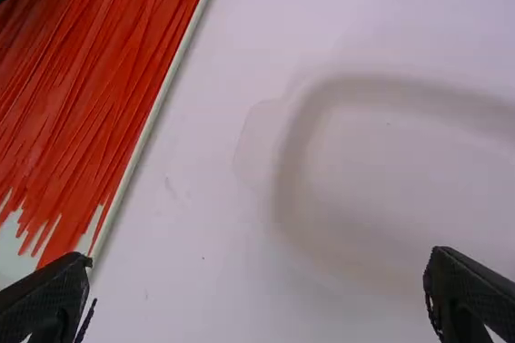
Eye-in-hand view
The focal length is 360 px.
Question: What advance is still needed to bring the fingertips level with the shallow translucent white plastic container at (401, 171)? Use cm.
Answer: 14.7 centimetres

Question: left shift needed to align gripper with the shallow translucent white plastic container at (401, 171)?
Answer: No

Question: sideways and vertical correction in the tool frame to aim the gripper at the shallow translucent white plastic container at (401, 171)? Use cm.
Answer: Right 10.1 centimetres and down 5.8 centimetres

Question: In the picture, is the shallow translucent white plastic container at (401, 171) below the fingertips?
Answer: No

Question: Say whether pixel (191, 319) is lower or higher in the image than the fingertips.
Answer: Lower

